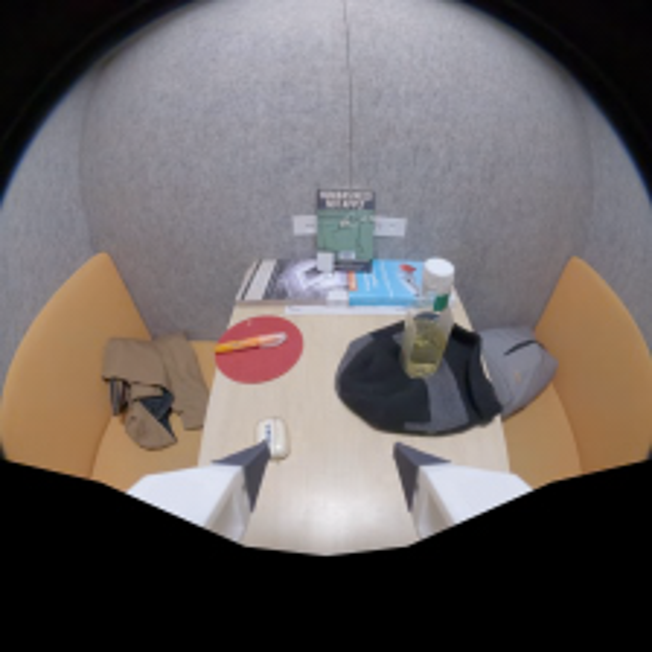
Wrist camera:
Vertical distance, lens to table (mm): 340
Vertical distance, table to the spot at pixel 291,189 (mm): 225
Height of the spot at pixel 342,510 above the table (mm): 0
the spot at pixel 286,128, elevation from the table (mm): 389
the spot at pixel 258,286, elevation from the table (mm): 20
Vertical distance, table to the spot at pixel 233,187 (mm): 250
